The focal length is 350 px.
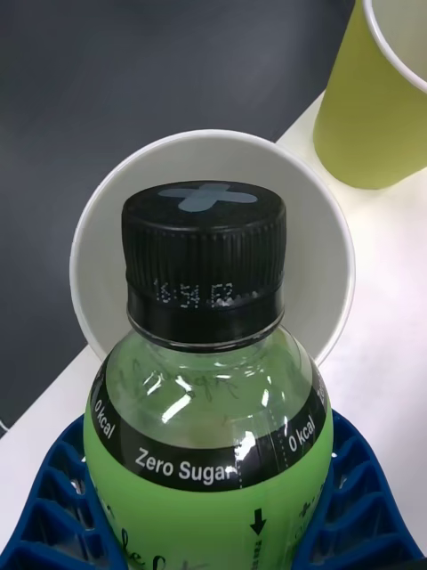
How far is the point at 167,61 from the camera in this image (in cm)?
135.1

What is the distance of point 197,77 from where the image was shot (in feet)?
4.409

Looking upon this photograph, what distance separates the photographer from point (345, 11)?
4.515 feet

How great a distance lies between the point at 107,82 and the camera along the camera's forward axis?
1.343m

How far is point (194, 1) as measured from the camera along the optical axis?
4.509ft

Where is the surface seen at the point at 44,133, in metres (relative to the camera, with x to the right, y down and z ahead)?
(-0.643, -0.587, 1.326)

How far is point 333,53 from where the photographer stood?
1.359 m

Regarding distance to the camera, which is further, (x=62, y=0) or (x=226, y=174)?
(x=62, y=0)

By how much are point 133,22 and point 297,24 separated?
2.122 ft

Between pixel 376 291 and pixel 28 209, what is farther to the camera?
pixel 28 209

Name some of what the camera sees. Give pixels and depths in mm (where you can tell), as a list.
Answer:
- gray bin [89, 240]: 267 mm
- bottle [209, 419]

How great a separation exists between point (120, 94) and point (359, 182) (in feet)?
3.885

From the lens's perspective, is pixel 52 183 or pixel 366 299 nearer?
pixel 366 299

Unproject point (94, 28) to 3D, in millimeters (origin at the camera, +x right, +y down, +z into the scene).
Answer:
(-463, -1020, 1365)

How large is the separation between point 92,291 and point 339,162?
36.4cm

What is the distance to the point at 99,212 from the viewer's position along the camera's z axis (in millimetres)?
269

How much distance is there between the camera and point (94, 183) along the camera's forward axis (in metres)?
1.302

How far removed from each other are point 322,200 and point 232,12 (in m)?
1.506
